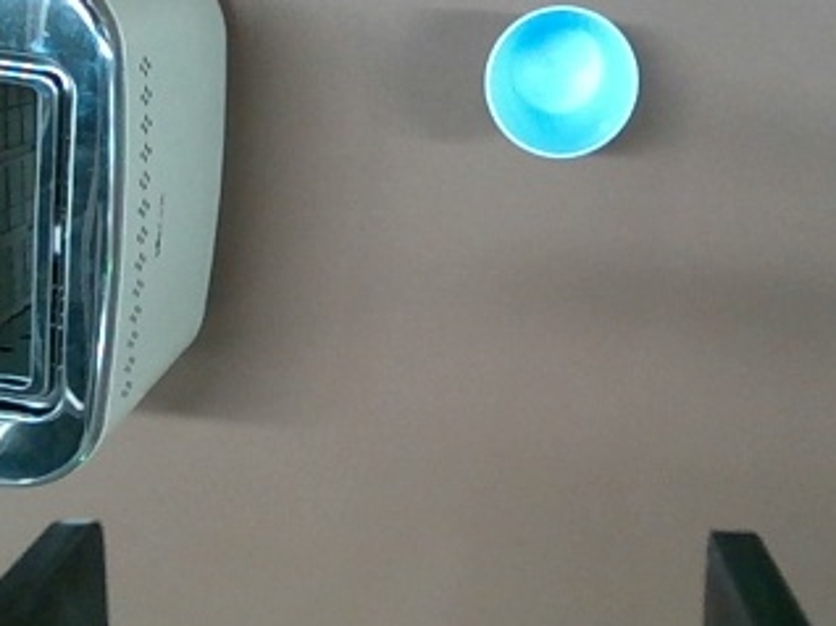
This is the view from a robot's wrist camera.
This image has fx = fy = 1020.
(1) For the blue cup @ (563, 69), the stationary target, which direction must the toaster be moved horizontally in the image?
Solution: Right.
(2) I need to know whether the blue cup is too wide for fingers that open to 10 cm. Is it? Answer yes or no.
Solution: No.
